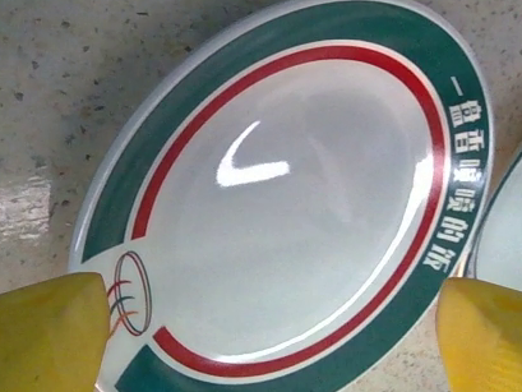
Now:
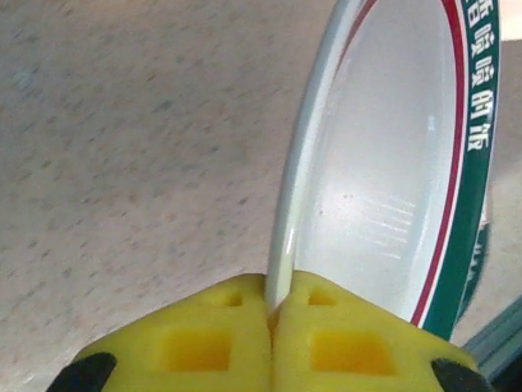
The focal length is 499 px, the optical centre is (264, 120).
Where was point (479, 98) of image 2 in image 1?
moved
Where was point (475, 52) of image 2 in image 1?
moved
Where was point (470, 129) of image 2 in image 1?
moved
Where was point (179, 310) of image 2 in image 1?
on the gripper
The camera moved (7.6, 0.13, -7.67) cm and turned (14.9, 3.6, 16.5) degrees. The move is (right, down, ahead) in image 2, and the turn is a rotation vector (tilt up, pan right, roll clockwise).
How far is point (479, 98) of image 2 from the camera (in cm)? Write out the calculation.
Match in image 1: it moved, so can't triangulate
Depth by eye ≈ 21.2 cm
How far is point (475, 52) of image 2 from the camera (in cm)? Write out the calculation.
Match in image 1: it moved, so can't triangulate
Depth by eye ≈ 20.0 cm
